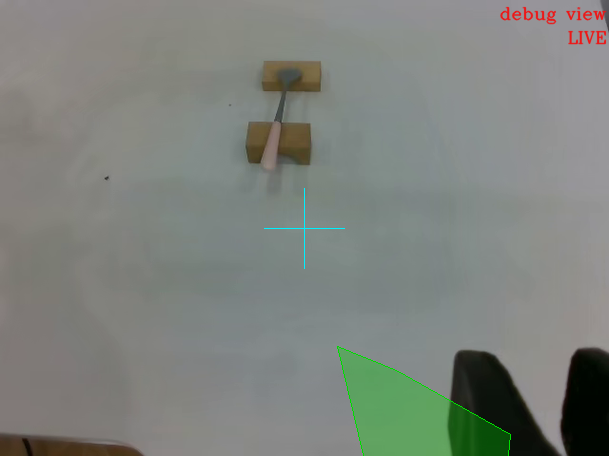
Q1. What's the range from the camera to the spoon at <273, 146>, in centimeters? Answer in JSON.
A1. {"value_cm": 54.2}

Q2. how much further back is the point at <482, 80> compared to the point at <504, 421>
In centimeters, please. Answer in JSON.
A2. {"value_cm": 55.2}

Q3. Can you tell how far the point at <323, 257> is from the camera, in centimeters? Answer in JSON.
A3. {"value_cm": 53.7}

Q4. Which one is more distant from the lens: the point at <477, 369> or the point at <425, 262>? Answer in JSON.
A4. {"value": "point at <425, 262>"}

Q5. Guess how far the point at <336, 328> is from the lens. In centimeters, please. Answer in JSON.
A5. {"value_cm": 50.2}

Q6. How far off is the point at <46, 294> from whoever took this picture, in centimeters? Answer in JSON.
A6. {"value_cm": 52.6}

